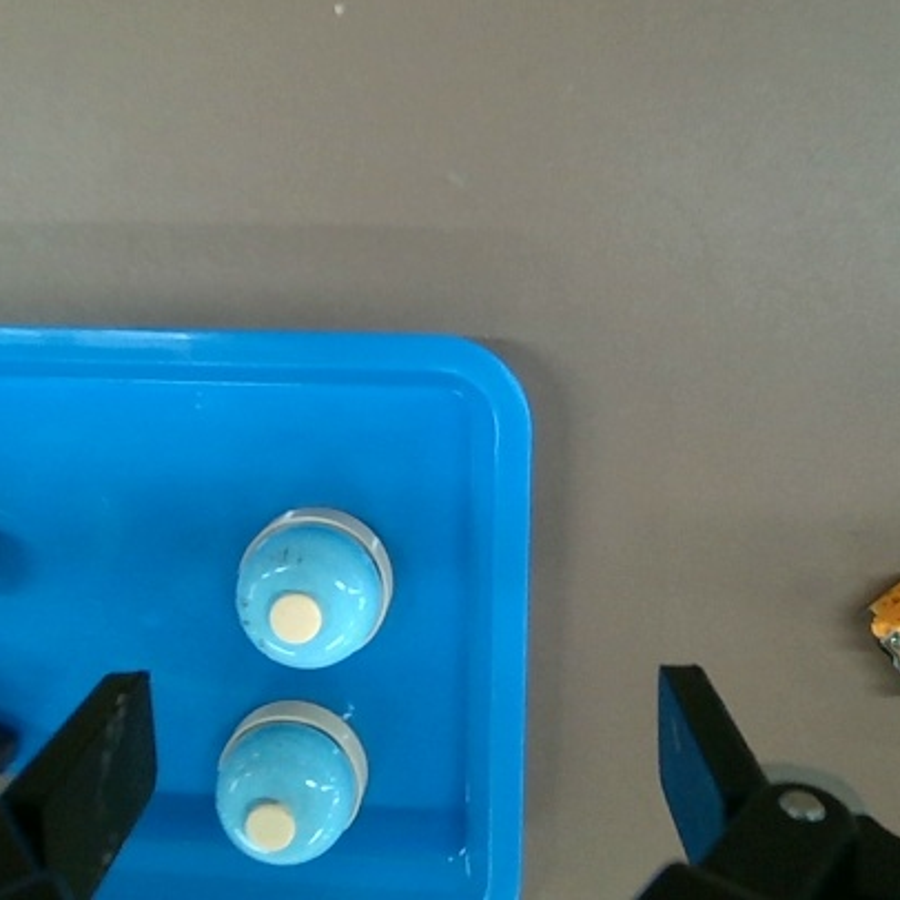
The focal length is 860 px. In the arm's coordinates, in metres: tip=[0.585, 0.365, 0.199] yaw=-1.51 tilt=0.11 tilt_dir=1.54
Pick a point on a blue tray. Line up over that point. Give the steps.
Blue tray: at (118, 462)
Where the gripper would land: (482, 471)
Error right in the picture ~ -0.159 m
Error up in the picture ~ 0.000 m
Picture right, in the arm's axes = (cos(yaw), sin(yaw)) = (cos(-1.51), sin(-1.51)) = (0.061, -0.998)
Picture up, in the arm's axes = (-sin(yaw), cos(yaw)) = (0.998, 0.061)
Move = error right * picture right + error up * picture up = -0.159 * (0.061, -0.998) + 0.000 * (0.998, 0.061) = (-0.010, 0.159) m
Goal = tip + move = (0.585, 0.365) + (-0.010, 0.159) = (0.575, 0.524) m
Distance to move = sqrt((-0.010)**2 + 0.159**2) = 0.159 m
Lined up to begin with (within 0.02 m)? 0.159 >= 0.02, so no
